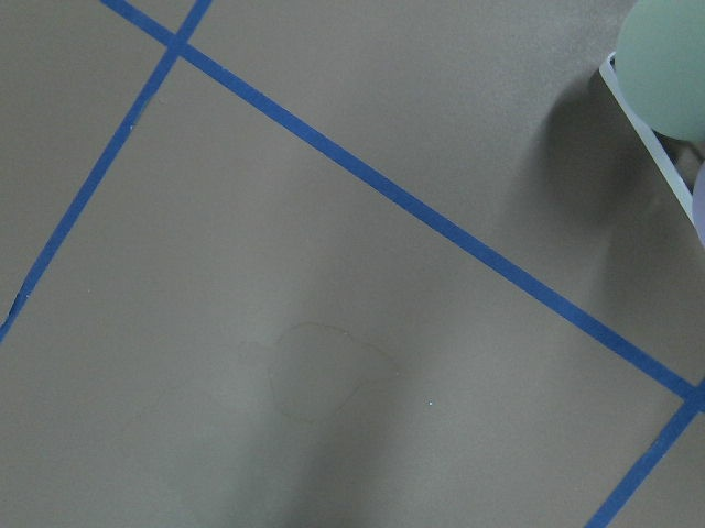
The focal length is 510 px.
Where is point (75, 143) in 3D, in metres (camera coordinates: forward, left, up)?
(0.358, 0.196, 0.084)

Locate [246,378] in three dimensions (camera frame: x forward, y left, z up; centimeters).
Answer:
(34.3, 7.2, -7.9)

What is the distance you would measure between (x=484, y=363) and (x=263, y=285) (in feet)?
0.495

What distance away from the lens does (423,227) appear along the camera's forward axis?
1.057 ft

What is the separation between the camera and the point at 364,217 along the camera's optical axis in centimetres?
32.8

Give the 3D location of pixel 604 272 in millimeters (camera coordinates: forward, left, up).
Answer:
(306, -152, -6)

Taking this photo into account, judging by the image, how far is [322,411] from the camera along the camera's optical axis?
1.099ft

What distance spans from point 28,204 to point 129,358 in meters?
0.134

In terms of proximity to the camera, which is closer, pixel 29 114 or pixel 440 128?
pixel 440 128

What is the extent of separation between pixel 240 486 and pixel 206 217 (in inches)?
7.27

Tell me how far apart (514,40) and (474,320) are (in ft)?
0.574

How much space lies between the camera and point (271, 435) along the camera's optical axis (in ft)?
1.117

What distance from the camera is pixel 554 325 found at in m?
0.311

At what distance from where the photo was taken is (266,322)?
0.340m

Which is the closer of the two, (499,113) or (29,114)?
(499,113)

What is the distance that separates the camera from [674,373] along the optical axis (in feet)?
0.989

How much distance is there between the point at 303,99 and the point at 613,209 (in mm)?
205

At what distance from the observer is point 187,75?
1.130 ft

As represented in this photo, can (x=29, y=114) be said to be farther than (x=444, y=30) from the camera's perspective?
Yes

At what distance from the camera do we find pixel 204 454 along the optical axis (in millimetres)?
348

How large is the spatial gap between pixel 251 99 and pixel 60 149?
14.5cm
